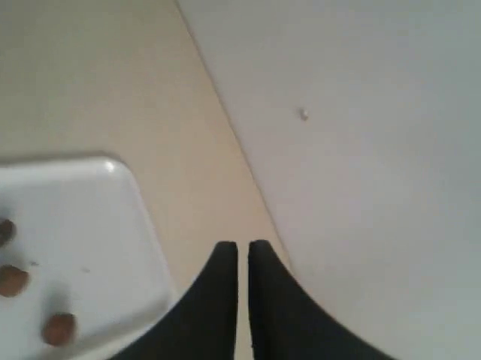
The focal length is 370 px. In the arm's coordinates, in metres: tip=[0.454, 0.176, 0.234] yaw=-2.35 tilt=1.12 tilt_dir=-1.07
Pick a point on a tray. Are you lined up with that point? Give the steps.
Tray: pixel (89, 217)
Spot straight below the gripper: below the picture
Error right in the picture ≈ -0.019 m
Error up in the picture ≈ 0.146 m
Picture right, in the arm's axes = (cos(yaw), sin(yaw)) = (cos(-2.35), sin(-2.35)) = (-0.703, -0.711)
Picture up, in the arm's axes = (-sin(yaw), cos(yaw)) = (0.711, -0.703)
Move = error right × picture right + error up × picture up = -0.019 × (-0.703, -0.711) + 0.146 × (0.711, -0.703) = (0.117, -0.089) m
Target = tip + move = (0.454, 0.176) + (0.117, -0.089) = (0.571, 0.087) m
Length of the move = √(0.117² + (-0.089)²) = 0.147 m
Lined up (within 0.02 m)? 0.147 ≥ 0.02, so no
